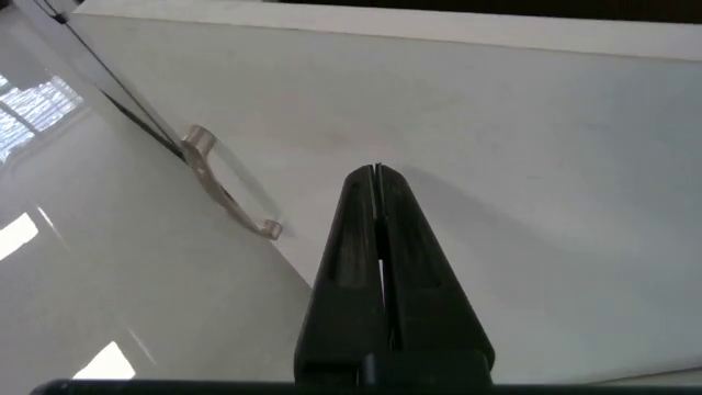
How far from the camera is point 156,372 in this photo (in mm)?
822

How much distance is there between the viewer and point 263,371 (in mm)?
786

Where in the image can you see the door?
(495, 131)

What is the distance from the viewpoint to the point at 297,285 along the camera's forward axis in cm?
86.9

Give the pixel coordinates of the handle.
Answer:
(224, 192)
